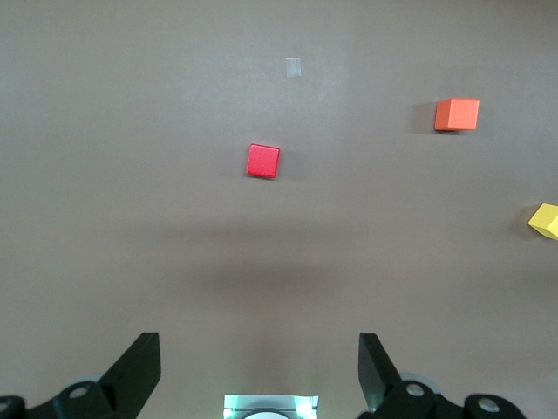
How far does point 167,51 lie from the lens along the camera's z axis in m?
0.555

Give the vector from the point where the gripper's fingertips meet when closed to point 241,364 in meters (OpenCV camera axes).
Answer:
(-0.071, 0.247, 0.524)

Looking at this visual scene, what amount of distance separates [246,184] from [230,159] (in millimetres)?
53

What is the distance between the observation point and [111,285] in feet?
2.081

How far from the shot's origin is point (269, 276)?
651 millimetres

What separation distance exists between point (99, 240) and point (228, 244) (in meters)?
0.235

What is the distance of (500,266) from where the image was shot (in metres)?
0.677

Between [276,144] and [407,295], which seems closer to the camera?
[276,144]

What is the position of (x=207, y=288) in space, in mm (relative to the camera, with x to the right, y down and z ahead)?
(-144, 145, 648)

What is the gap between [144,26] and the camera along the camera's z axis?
545mm

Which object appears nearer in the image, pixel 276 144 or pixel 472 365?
pixel 276 144

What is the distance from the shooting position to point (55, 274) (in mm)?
623

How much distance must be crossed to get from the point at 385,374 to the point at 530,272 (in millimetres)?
742

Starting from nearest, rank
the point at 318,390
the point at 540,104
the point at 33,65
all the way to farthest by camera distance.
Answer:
the point at 33,65 < the point at 540,104 < the point at 318,390

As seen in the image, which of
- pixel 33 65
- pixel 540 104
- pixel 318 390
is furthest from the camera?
pixel 318 390

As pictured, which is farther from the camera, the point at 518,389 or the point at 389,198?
the point at 518,389

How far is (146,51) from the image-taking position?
21.76 inches

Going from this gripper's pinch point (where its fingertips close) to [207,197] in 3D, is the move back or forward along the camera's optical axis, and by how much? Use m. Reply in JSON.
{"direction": "forward", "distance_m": 0.446}

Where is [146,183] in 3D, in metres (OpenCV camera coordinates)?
(-0.241, -0.052, 0.598)

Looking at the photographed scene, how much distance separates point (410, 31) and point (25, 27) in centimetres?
62.8

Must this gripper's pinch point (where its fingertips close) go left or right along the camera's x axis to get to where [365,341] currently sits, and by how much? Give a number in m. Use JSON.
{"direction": "right", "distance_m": 0.046}

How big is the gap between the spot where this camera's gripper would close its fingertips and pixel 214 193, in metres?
0.470

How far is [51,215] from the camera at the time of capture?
0.600m

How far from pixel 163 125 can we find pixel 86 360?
0.486 m

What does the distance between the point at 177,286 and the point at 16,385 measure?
0.384 metres

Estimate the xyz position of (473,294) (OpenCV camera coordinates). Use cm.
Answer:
(39.3, 16.7, 68.7)

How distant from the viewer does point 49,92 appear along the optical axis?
557 millimetres
